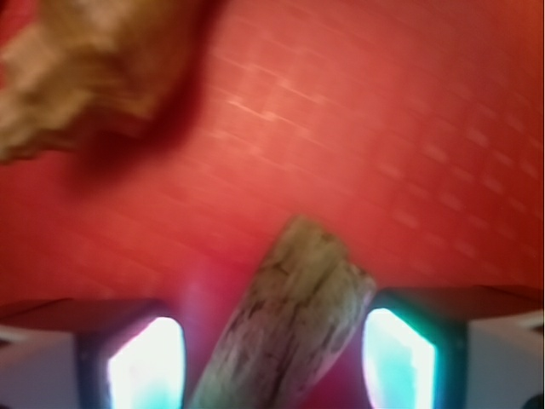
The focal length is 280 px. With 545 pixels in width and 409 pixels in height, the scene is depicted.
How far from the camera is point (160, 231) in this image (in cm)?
6.5

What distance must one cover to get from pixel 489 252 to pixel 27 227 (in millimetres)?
112

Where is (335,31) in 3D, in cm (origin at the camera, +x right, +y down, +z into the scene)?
(1.8, -4.2, 6.5)

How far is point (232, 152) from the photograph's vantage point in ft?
0.213

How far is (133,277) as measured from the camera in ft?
0.214

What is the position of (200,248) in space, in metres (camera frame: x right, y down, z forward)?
(-0.013, 0.009, 0.065)

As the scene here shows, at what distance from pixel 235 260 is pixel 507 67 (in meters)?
0.083

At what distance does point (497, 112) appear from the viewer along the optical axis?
63 mm

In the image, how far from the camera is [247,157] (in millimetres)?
65

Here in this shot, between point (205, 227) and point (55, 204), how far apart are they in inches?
1.47

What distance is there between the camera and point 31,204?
6.5 cm

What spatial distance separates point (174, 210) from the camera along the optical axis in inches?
2.56

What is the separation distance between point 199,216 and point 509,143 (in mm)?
77

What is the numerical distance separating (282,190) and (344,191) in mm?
14

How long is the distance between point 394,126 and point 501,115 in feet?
0.092

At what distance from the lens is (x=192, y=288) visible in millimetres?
64

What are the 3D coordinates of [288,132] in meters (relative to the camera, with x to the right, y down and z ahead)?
(0.007, -0.017, 0.065)

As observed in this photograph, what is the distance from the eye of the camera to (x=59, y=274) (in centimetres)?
6.5
